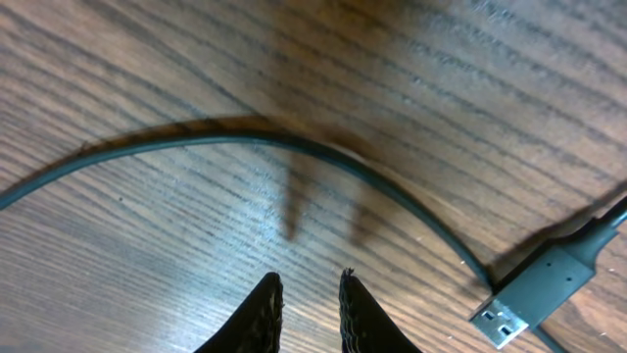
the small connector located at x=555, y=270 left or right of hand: Right.
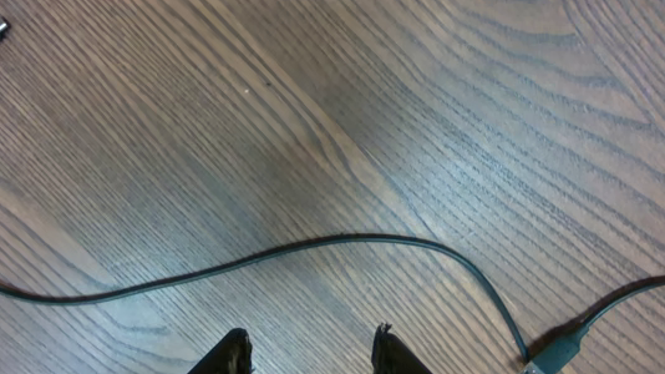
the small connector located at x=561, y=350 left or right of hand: Right.
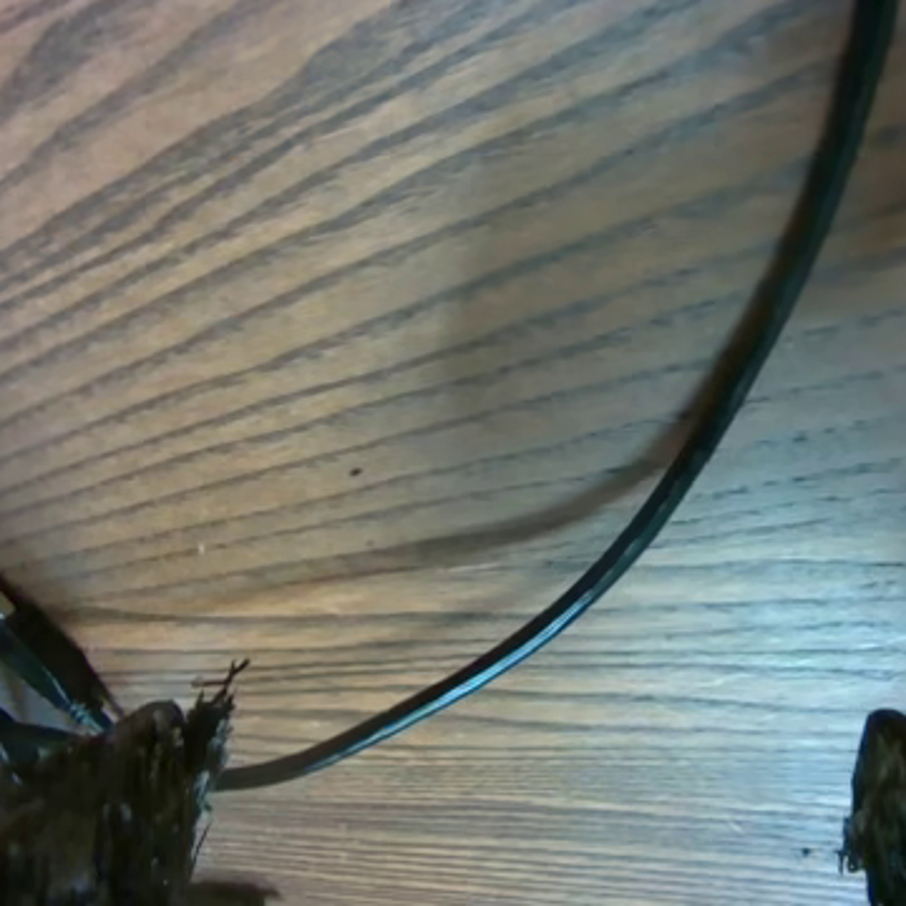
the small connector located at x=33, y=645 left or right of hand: Left.
